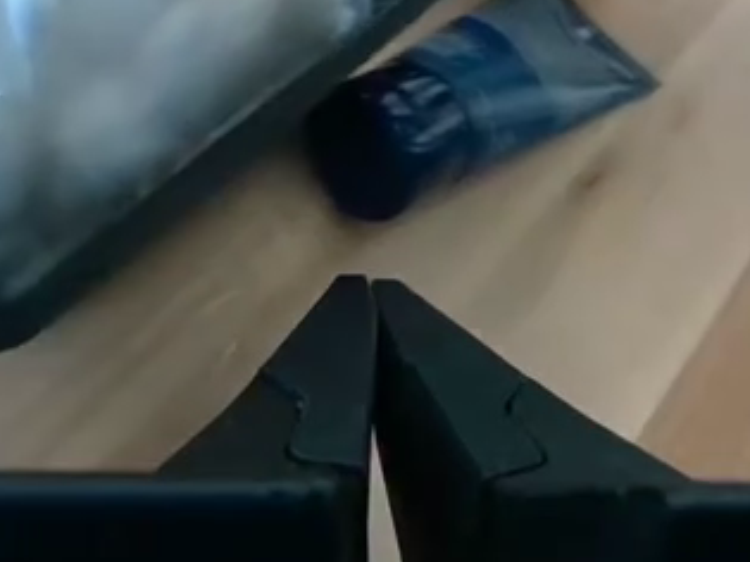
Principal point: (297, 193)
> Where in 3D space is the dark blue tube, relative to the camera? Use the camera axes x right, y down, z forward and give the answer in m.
(0.036, -0.017, 0.156)
